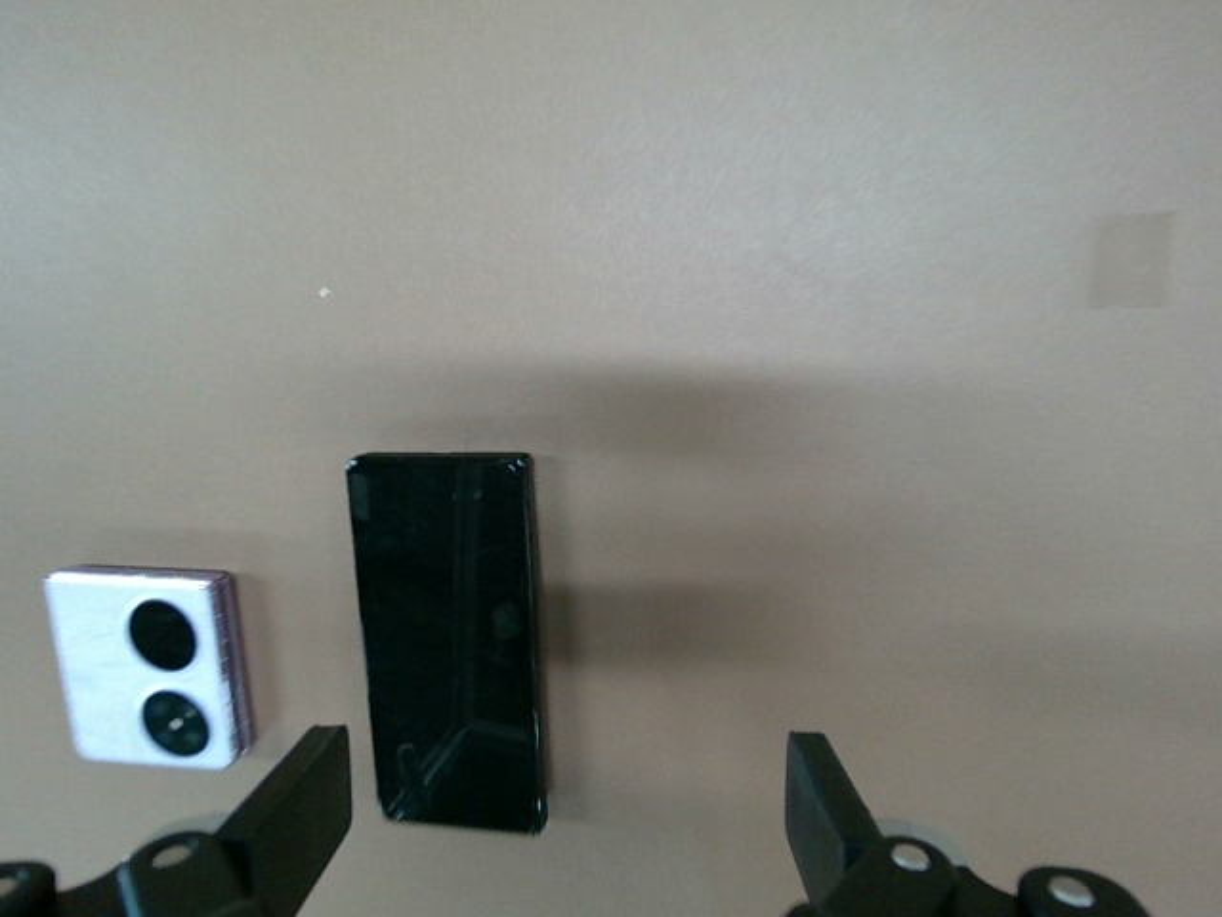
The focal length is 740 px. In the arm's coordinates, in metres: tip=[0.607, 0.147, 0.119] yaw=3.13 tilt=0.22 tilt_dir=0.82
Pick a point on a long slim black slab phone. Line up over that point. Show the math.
Long slim black slab phone: pixel (443, 524)
Spot straight below the gripper: (637, 550)
Error right in the image ≈ -0.072 m
Error up in the image ≈ 0.012 m
Image right, in the arm's axes = (cos(yaw), sin(yaw)) = (cos(3.13), sin(3.13)) = (-1.000, 0.012)
Image up, in the arm's axes = (-sin(yaw), cos(yaw)) = (-0.012, -1.000)
Move = error right × image right + error up × image up = -0.072 × (-1.000, 0.012) + 0.012 × (-0.012, -1.000) = (0.072, -0.013) m
Goal = tip + move = (0.607, 0.147) + (0.072, -0.013) = (0.679, 0.134) m
Length of the move = √(0.072² + (-0.013)²) = 0.073 m
Lined up already (within 0.02 m)? 0.073 ≥ 0.02, so no
